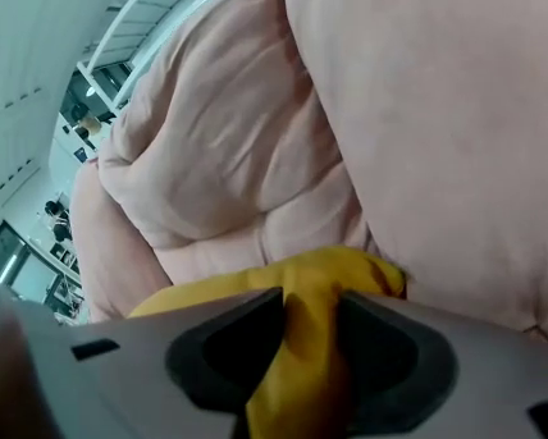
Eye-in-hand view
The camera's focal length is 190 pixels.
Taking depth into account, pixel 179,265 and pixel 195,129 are 225 mm apart.
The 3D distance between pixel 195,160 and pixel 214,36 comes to 106 mm.
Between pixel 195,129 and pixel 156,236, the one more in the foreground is pixel 195,129.
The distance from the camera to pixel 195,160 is 171 mm.
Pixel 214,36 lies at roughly 116 mm from the camera.
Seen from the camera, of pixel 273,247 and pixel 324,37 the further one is pixel 273,247.
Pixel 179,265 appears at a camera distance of 304 mm.
